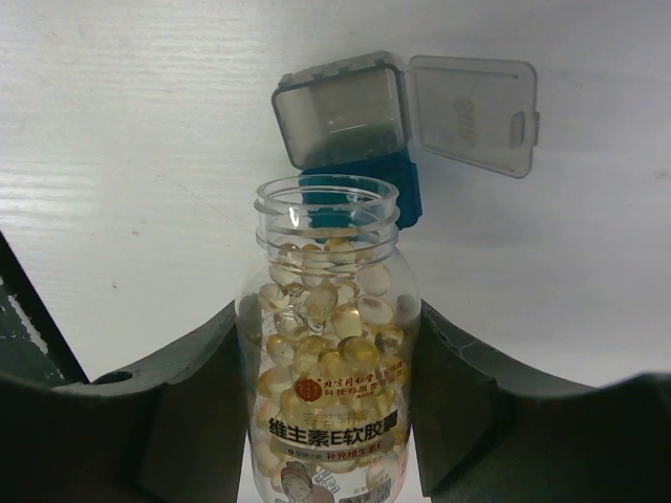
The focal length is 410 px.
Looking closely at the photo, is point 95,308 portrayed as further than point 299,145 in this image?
Yes

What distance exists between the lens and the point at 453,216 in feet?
0.55

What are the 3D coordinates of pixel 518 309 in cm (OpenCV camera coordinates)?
(8.9, 2.8, 19.8)

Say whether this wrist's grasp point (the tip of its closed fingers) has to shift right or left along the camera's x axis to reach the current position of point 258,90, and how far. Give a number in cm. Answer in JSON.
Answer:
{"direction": "left", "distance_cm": 2.5}

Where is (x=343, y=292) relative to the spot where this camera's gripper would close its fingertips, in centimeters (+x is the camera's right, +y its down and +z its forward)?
(0.4, -0.7, -4.8)

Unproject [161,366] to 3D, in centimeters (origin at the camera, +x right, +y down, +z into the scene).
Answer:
(-3.5, 2.3, 8.1)

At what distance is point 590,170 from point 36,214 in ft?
0.75

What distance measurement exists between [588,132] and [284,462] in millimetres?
145

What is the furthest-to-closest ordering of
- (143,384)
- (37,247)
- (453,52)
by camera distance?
(37,247) → (453,52) → (143,384)

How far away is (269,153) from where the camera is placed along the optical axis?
0.15 meters

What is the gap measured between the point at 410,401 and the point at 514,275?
0.09 m

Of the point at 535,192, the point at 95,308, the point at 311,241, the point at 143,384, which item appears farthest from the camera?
the point at 95,308

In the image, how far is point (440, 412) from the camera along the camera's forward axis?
91mm

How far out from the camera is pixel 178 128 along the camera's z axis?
0.491 feet

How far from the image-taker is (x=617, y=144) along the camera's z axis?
0.14 meters

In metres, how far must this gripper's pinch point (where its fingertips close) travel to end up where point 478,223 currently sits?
0.07

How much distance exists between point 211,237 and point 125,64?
0.07 m

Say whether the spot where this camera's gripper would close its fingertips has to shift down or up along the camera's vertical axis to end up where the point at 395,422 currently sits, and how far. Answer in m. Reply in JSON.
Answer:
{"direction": "down", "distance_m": 0.029}

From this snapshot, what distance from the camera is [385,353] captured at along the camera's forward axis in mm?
104

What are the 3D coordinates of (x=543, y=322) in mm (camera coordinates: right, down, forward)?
(104, 35, 202)

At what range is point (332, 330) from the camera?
0.10m

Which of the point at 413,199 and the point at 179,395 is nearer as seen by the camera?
the point at 179,395

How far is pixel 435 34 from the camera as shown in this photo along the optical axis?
12.6 cm

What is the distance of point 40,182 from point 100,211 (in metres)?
0.03

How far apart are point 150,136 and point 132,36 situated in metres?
0.03

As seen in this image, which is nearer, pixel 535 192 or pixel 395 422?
pixel 395 422

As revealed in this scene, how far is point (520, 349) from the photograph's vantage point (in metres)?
0.22
